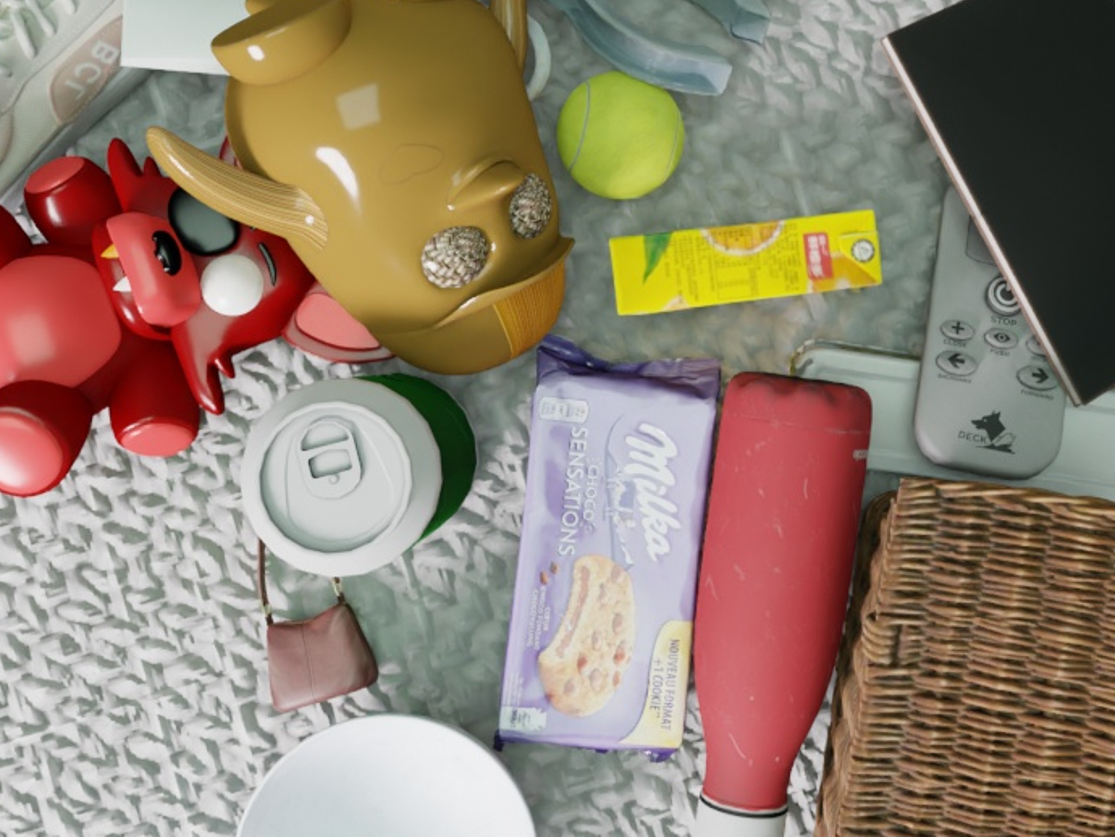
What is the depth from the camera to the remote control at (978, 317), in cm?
75.9
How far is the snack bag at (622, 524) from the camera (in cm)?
75.4
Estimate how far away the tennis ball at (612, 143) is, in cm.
75.9
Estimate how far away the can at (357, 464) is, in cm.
71.0
